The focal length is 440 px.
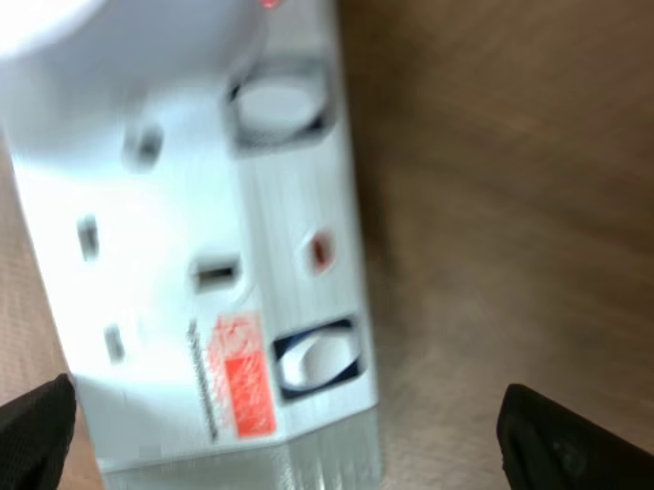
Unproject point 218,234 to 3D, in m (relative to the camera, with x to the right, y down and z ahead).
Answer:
(-0.021, -0.002, 0.085)

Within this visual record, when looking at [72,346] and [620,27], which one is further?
[620,27]

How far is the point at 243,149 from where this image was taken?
0.083m

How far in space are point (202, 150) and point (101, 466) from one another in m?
0.072

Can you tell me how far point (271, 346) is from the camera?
0.092 meters

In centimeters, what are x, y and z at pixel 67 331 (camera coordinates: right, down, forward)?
(-5.3, 1.8, 8.5)

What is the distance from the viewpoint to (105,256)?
8.3cm

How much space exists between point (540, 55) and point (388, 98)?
3.8 cm

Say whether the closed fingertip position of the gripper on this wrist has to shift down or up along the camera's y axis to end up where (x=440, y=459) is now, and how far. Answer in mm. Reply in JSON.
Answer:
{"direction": "down", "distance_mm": 27}

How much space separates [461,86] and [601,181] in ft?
0.148

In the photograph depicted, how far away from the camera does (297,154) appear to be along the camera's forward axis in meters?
0.087

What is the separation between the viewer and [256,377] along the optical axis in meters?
0.093

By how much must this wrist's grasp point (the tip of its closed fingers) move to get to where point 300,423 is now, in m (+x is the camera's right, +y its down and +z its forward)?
(0.003, 0.005, 0.003)

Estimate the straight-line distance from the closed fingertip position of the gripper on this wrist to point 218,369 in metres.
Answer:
0.017

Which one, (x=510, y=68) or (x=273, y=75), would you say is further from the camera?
(x=510, y=68)

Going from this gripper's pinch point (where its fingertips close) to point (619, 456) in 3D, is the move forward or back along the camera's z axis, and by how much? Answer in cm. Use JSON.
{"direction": "back", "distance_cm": 2.7}

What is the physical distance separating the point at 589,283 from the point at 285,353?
8.6 centimetres

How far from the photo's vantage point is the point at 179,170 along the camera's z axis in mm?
81

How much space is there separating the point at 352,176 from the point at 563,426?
0.067m

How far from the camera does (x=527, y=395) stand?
90 mm

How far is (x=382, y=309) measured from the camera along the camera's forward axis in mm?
119

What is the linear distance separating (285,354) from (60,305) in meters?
0.047

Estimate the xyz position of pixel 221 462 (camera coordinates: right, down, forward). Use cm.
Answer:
(-2.3, 4.8, 9.6)

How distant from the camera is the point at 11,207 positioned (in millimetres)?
102

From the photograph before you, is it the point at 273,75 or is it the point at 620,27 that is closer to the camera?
the point at 273,75
